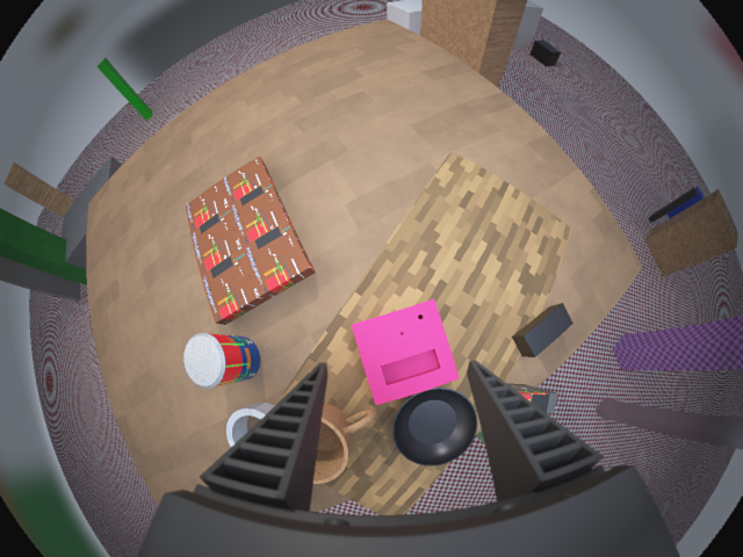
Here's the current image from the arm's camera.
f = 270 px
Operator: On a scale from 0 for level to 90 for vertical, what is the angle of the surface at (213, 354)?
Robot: approx. 1 deg
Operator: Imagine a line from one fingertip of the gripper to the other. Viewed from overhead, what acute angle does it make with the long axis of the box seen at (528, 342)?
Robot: approx. 30 deg
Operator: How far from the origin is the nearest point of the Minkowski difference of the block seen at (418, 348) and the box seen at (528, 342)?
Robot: approx. 11 centimetres
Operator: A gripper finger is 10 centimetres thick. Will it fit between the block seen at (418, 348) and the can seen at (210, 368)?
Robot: yes
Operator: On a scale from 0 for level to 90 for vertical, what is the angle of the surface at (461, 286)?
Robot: approx. 0 deg
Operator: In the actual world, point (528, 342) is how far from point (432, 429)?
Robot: approx. 19 centimetres
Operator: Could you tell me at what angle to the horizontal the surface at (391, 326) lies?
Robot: approx. 0 deg
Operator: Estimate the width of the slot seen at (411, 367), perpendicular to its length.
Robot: approx. 3 centimetres
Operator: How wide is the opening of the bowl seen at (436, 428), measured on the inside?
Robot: approx. 12 centimetres
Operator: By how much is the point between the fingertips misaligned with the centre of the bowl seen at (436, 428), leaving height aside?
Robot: approx. 13 centimetres
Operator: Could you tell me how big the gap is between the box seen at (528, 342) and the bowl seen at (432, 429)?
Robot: approx. 11 centimetres
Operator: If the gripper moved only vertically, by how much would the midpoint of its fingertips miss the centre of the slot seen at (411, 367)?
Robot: approx. 3 centimetres
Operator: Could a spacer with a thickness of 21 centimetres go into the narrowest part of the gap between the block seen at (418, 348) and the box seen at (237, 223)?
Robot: no
